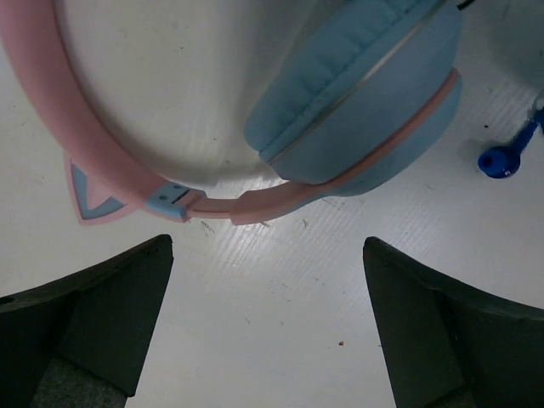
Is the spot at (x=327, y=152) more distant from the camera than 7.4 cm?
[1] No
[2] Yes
[2] Yes
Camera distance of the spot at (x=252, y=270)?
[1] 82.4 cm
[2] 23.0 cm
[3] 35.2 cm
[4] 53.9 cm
[2] 23.0 cm
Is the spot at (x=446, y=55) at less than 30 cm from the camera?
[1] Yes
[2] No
[1] Yes
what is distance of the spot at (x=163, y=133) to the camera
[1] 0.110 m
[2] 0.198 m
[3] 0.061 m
[2] 0.198 m
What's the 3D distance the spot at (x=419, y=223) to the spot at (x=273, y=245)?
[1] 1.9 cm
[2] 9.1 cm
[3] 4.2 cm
[2] 9.1 cm
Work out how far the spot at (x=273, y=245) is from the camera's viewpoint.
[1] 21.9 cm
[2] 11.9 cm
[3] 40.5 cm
[1] 21.9 cm
